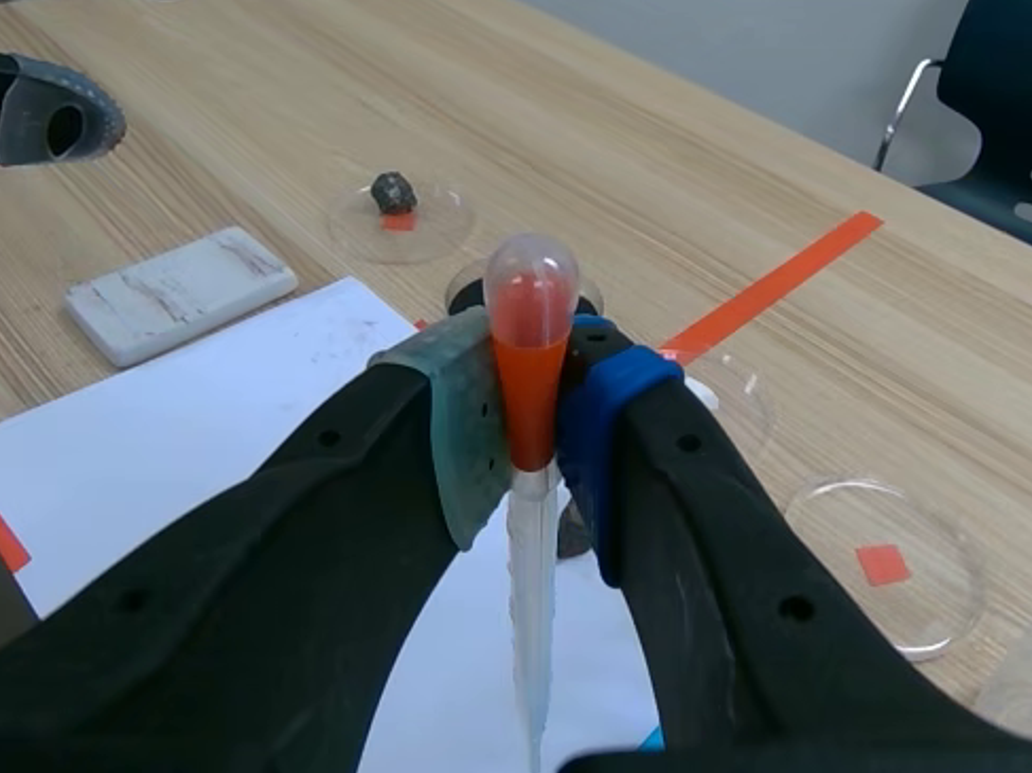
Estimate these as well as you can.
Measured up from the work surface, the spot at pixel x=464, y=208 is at 0.0 centimeters.
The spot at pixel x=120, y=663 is 25.7 centimeters above the work surface.
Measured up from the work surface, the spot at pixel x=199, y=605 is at 25.5 centimeters.
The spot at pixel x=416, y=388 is 24.5 centimeters above the work surface.
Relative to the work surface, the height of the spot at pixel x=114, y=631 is 25.6 centimeters.
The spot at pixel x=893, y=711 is 26.2 centimeters above the work surface.
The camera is 31.6 centimeters above the work surface.
